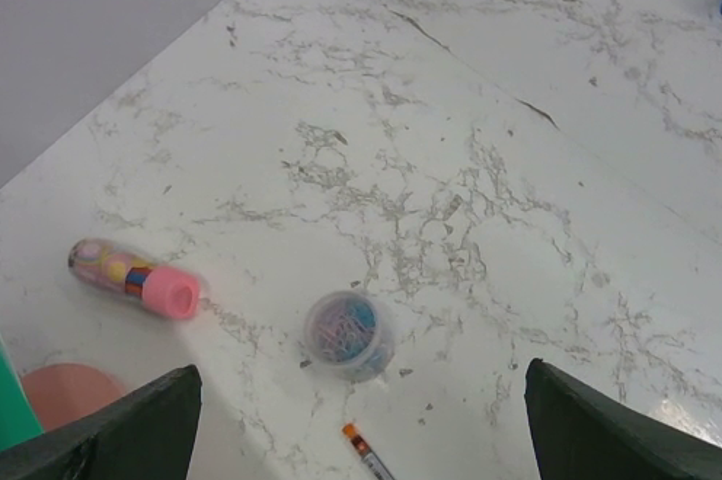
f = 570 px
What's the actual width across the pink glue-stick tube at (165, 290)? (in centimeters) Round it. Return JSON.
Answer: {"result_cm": 4}
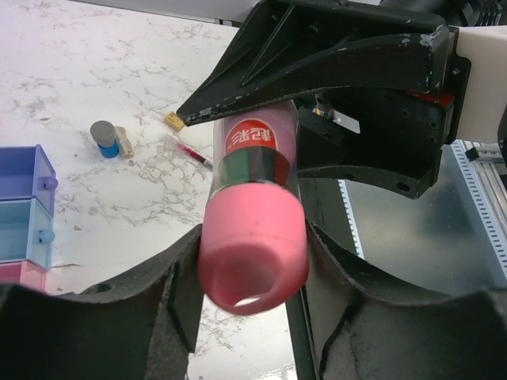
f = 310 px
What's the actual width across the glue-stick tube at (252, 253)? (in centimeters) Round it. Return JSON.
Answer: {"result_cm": 4}
